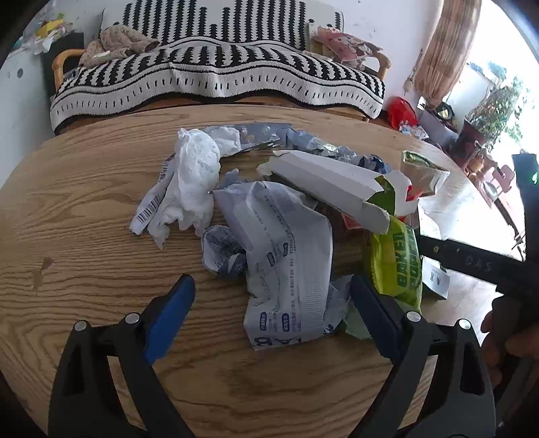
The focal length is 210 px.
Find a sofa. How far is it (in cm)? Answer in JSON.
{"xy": [215, 77], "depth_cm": 60.4}
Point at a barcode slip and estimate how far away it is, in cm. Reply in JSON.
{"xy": [148, 209], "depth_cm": 14.7}
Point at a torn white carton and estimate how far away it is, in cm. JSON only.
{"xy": [330, 185], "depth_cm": 12.1}
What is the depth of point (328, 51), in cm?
86.2
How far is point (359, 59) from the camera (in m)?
0.814
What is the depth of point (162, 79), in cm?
55.0
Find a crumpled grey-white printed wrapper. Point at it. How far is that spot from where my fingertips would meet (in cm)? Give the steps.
Where the fingertips would meet: at (269, 272), depth ≈ 13.1 cm
Crumpled grey-white printed wrapper: at (286, 256), depth ≈ 11.1 cm
Forward = object depth − fingertip depth = 11.1 − 13.1 = -2.0 cm
Right of the fingertips ≈ 0.9 cm
Down from the fingertips ≈ -1.4 cm
Total distance = √(forward² + right² + down²) = √((-2.0)² + 0.9² + (-1.4)²) = 2.6 cm
